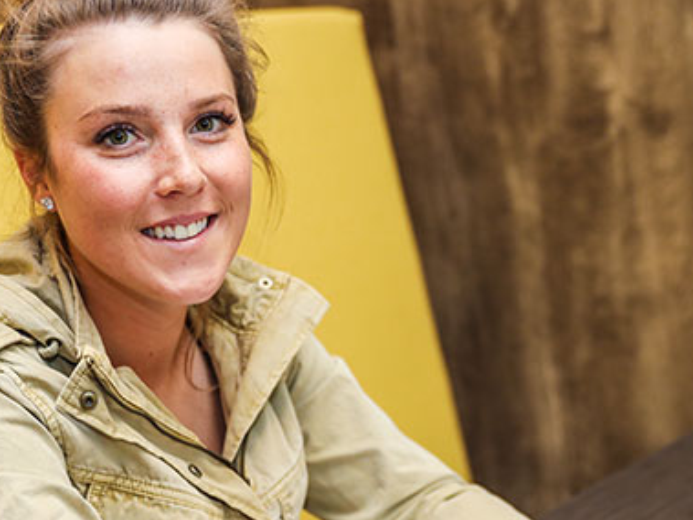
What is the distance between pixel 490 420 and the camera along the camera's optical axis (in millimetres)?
2361

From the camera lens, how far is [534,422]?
232 cm

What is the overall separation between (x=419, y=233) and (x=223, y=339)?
106 cm

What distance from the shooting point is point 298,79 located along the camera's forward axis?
2034mm

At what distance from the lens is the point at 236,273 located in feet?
4.45

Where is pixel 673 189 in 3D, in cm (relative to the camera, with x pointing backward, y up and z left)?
(-215, 9, -44)

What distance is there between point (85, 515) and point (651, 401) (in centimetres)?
136

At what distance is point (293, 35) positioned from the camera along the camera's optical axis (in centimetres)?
204

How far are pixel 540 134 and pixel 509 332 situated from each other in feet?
0.96

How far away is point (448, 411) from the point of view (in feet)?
7.25

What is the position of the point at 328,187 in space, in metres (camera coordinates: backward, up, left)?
(-2.05, 0.09, 0.02)

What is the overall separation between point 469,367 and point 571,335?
0.56 ft

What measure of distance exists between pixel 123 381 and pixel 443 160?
3.99 ft

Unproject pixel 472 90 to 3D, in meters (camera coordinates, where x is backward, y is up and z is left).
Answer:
(-2.26, 0.24, -0.18)

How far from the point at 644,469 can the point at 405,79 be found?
2.90 feet

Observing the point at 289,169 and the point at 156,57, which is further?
the point at 289,169

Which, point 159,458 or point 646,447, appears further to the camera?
point 646,447

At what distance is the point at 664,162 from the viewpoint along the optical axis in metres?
2.15

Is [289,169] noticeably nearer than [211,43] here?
No

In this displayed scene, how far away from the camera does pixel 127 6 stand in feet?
3.86

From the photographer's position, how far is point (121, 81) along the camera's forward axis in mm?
1153
